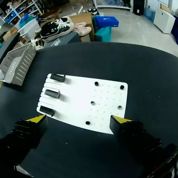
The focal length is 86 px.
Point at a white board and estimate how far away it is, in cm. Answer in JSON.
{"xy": [85, 101], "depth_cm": 25.7}
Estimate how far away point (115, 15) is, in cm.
160.2
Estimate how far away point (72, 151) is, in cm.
21.4
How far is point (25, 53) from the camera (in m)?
0.362
